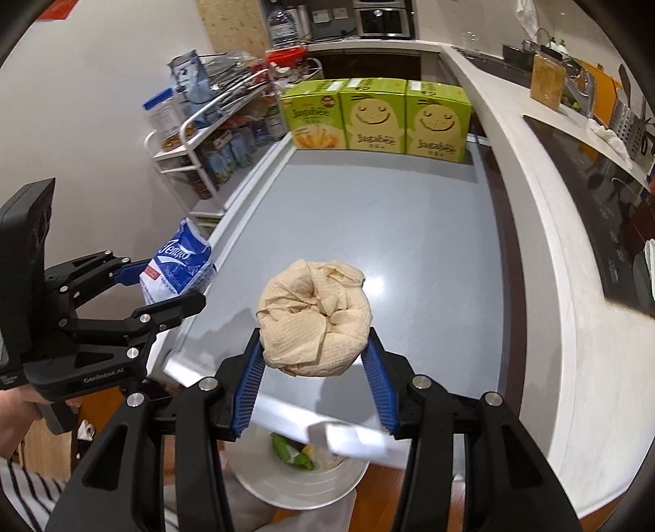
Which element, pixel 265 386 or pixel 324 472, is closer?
pixel 265 386

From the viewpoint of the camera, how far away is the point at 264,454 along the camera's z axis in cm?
45.2

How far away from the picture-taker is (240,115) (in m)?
0.720

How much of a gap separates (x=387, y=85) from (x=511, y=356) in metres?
0.411

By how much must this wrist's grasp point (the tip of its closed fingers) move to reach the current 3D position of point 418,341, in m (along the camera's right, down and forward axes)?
(0.098, 0.026, 0.091)

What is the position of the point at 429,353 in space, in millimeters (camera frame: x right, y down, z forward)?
(107, 73, 211)

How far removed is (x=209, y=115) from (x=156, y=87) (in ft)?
0.754

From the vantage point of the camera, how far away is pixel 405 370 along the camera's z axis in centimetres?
8.5

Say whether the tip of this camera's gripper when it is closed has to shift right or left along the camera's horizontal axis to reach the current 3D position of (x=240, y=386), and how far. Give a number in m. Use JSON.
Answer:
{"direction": "left", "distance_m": 0.026}

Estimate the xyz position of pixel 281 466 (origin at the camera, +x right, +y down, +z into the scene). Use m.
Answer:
(-0.077, 0.434, 0.450)

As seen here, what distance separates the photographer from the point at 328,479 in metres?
0.409

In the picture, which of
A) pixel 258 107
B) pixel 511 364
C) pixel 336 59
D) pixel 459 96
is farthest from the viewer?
pixel 336 59

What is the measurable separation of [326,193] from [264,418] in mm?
301

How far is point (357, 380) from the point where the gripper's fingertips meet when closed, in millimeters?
110

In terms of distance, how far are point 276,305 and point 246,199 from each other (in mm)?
297

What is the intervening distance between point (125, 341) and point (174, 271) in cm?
6.1

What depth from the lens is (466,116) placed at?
266mm

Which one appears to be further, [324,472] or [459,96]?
[324,472]

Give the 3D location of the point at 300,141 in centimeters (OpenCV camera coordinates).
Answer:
(-2.7, -24.8, 42.0)

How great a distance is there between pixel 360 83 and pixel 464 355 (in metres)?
0.417

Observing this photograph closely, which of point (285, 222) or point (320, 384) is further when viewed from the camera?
point (285, 222)

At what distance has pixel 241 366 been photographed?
3.44 inches

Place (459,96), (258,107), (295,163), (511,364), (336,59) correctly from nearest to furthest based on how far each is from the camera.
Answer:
(511,364) → (459,96) → (295,163) → (258,107) → (336,59)

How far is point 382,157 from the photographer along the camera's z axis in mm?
381

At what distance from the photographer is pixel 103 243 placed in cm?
51.5

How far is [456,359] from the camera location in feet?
0.660

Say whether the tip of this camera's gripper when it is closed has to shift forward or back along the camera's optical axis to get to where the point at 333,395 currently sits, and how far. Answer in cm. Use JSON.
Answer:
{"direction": "forward", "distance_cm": 8.1}
